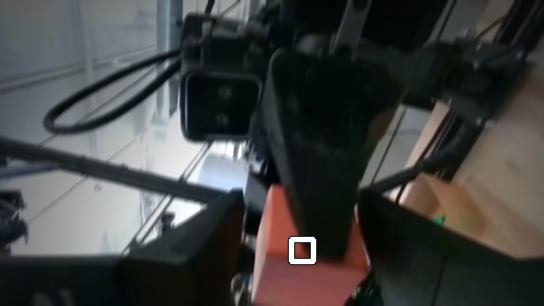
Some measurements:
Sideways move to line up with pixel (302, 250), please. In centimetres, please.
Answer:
left 0.3 cm
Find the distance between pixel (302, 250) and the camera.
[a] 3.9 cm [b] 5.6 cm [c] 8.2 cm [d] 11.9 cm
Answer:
c
